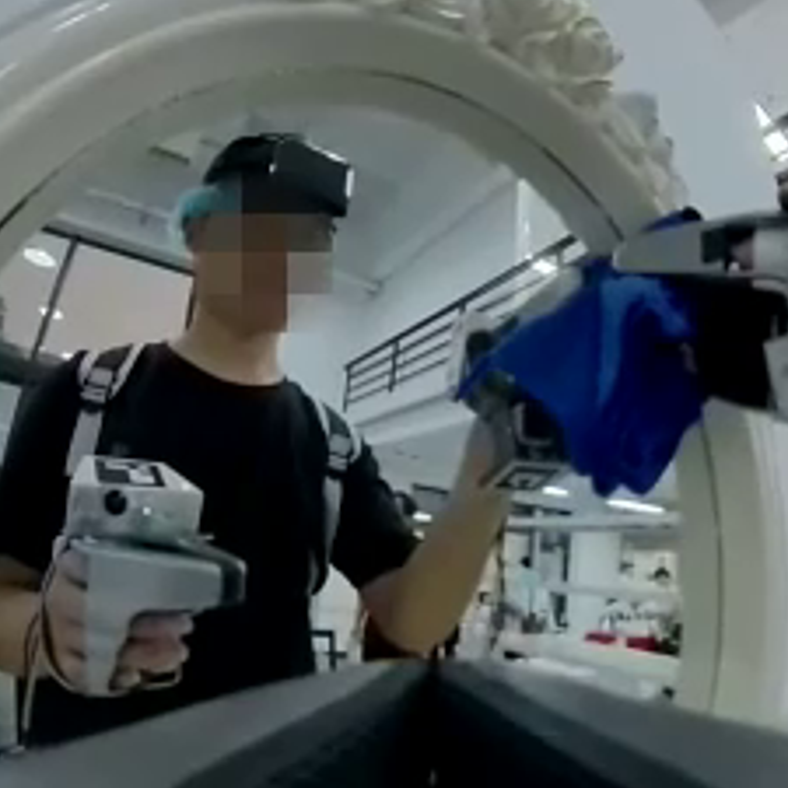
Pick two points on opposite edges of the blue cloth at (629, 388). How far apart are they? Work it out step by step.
True span ≈ 10.9 cm
Edges: (536, 320), (686, 429)
Span in pixels = √((686 − 536)² + (429 − 320)²) = 185 px
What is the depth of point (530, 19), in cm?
24.5
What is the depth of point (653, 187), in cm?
30.2
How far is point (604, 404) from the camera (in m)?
0.282
